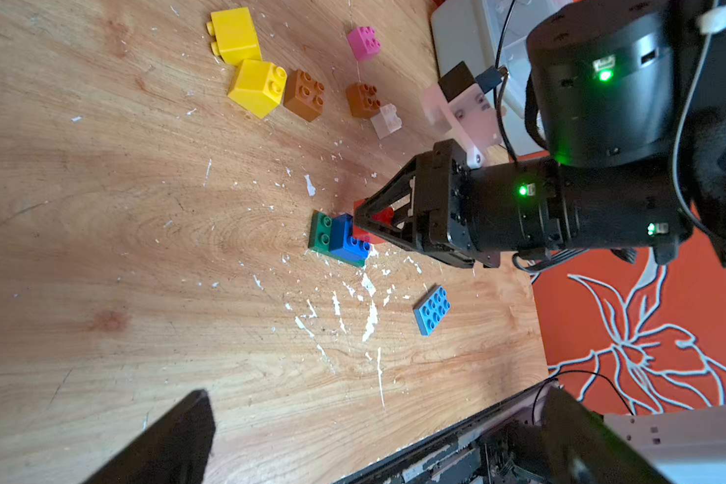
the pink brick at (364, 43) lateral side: left
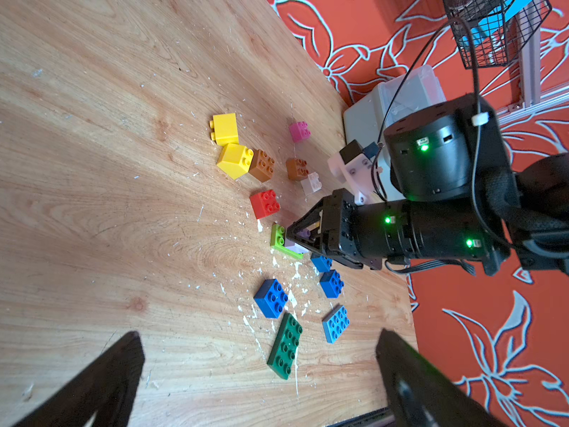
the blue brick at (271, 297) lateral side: right
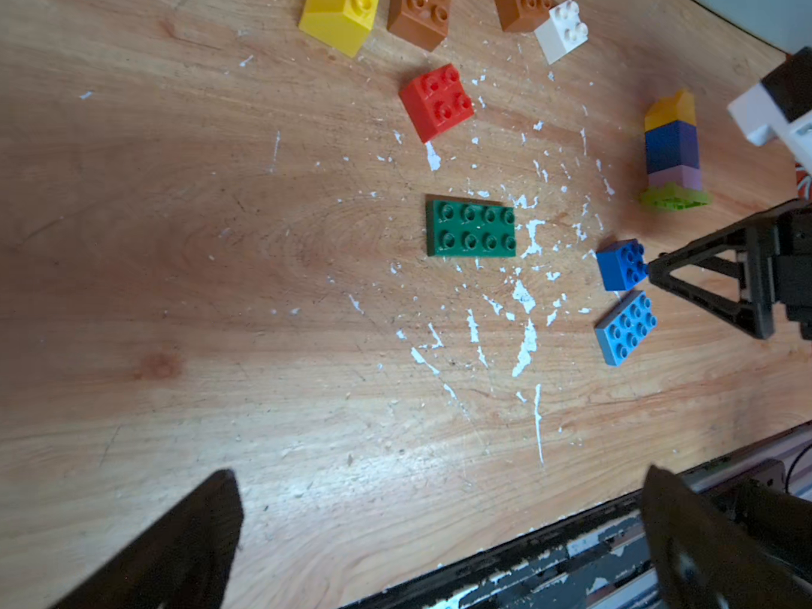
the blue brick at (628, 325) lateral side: right
